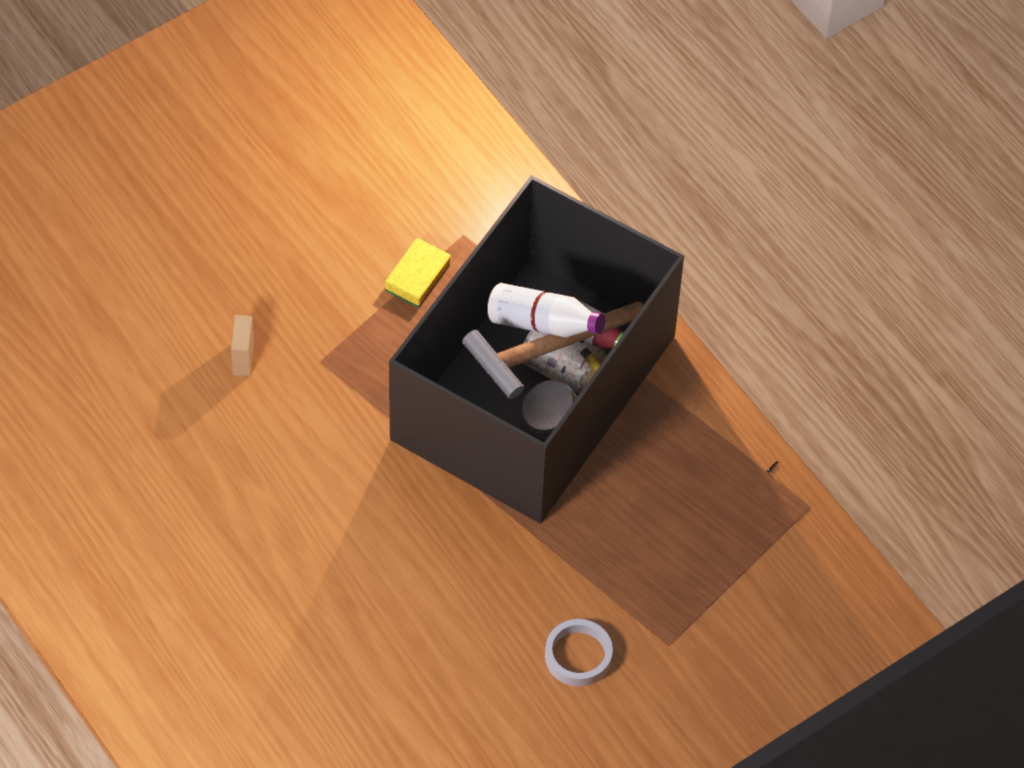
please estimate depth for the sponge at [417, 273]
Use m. Its depth is about 5.33 m.
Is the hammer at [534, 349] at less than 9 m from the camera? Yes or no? Yes.
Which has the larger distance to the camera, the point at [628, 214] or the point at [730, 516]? That would be the point at [628, 214].
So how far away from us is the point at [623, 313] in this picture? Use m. Close to 5.19 m.
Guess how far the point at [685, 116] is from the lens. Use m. Roughly 6.45 m.
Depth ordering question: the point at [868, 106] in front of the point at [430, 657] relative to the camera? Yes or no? No.
